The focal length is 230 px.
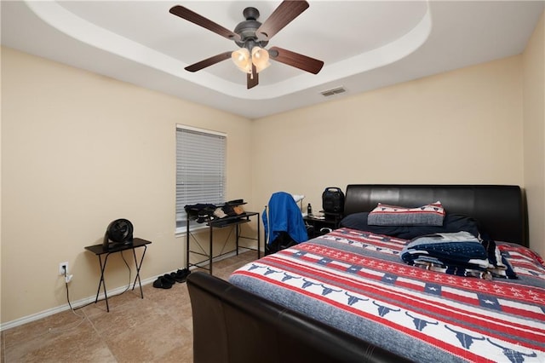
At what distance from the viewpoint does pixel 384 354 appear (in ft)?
2.25

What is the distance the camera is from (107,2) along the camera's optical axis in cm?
182

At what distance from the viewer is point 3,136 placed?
2020 mm

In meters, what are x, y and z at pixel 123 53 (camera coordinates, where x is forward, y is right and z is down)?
(2.23, -1.43, -1.24)

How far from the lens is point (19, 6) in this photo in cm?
163

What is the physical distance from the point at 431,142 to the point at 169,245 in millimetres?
3540

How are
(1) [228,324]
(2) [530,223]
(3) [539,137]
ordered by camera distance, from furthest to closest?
(2) [530,223] → (3) [539,137] → (1) [228,324]

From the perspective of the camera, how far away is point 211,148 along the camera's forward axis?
3.79m

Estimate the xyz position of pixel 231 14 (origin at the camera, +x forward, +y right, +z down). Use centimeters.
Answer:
(195, -35, -140)

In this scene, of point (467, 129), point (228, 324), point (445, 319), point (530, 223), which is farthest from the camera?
point (467, 129)

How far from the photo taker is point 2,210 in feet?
6.65

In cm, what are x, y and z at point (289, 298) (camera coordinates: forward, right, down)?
(109, 8, 55)

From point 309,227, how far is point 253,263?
1.88 m

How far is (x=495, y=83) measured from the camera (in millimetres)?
2293

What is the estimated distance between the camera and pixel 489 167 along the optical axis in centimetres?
232

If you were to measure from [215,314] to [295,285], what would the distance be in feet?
1.47

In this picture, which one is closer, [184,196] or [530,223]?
[530,223]

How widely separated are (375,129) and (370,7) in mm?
1471

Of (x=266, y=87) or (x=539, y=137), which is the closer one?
(x=539, y=137)

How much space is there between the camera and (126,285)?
2.78 meters

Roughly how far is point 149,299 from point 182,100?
8.51ft

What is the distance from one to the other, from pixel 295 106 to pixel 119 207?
111 inches
